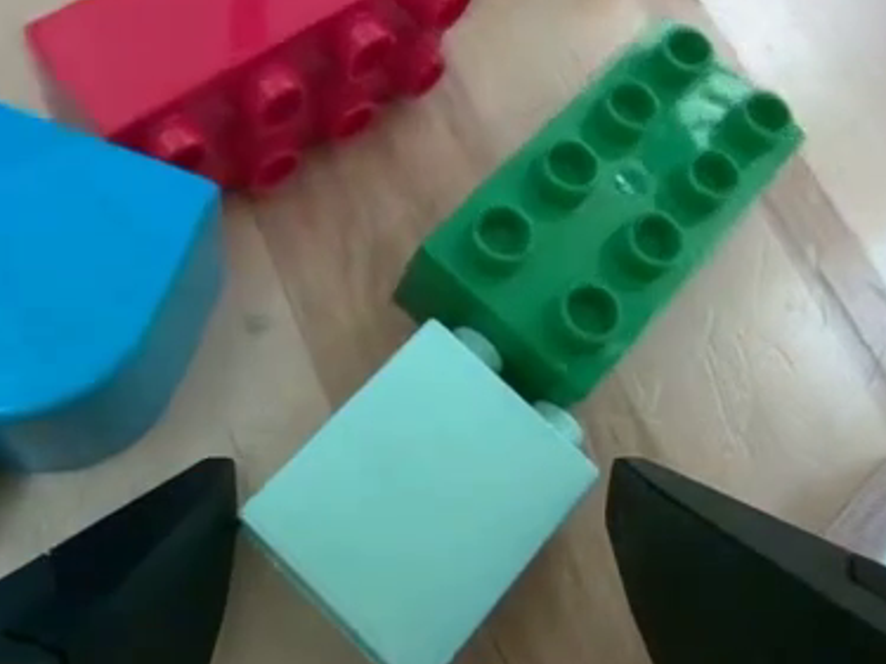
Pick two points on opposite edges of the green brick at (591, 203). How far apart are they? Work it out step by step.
Actual size ≈ 3.0 cm
Endpoints: (525, 145), (681, 282)
Size in the image = √((681 − 525)² + (282 − 145)²) = 208 px
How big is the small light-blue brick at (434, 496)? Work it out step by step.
Actual size ≈ 3.5 cm
Endpoints: (325, 608), (525, 404)
Size in the image = √((525 − 325)² + (608 − 404)²) = 286 px
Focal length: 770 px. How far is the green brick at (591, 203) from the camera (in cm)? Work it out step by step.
Distance from the camera = focal length × actual size ÷ size in the image = 770 × 3.0 ÷ 208 = 11.1 cm
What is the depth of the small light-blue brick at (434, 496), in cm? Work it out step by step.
Distance from the camera = focal length × actual size ÷ size in the image = 770 × 3.5 ÷ 286 = 9.4 cm
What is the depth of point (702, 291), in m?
0.13
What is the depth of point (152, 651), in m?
0.07
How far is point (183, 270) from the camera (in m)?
0.08
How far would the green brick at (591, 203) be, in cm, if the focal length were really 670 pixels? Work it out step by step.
Distance from the camera = focal length × actual size ÷ size in the image = 670 × 3.0 ÷ 208 = 9.7 cm
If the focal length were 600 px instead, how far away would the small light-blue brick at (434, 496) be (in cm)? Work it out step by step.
Distance from the camera = focal length × actual size ÷ size in the image = 600 × 3.5 ÷ 286 = 7.3 cm
